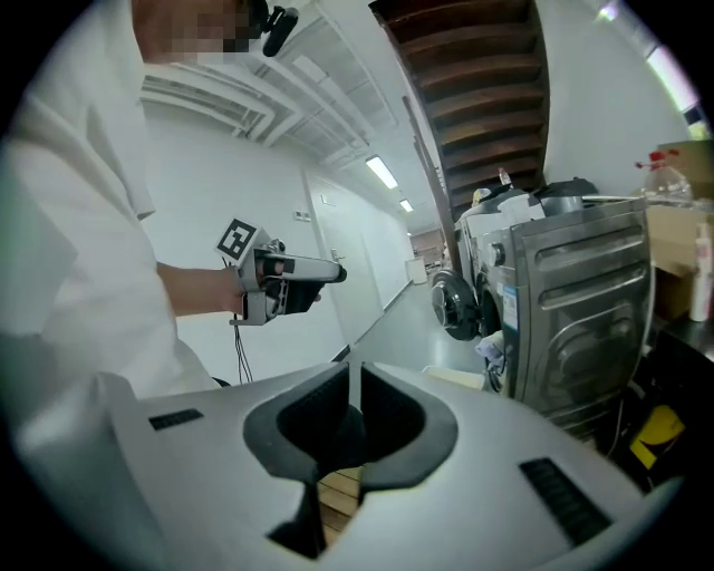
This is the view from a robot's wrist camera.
**Question:** Report the depth value at pixel (452, 199). Measure in metres.
**Answer:** 1.8

**Question:** Quick one: pixel (354, 281) or pixel (258, 156), which is farther out from the camera?
**Answer:** pixel (354, 281)

**Question:** What's the camera's distance to pixel (302, 352)? Measure in metres.
**Answer:** 1.3

